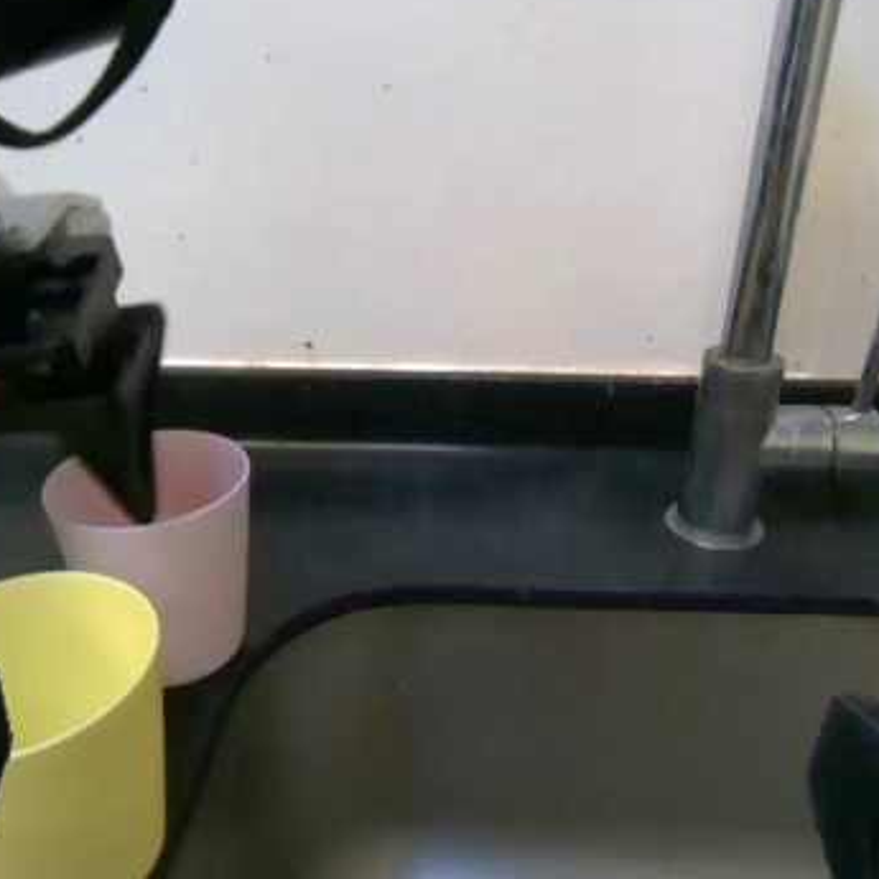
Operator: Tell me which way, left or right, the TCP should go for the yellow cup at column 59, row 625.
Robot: left
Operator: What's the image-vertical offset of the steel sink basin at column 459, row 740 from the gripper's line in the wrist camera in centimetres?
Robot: 18.6 centimetres down
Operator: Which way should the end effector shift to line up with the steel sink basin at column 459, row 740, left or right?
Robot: right
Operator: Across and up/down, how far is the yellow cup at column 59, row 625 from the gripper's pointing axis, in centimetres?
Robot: 11.2 centimetres left, 10.2 centimetres down
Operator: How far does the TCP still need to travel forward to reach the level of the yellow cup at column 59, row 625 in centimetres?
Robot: 12.9 centimetres
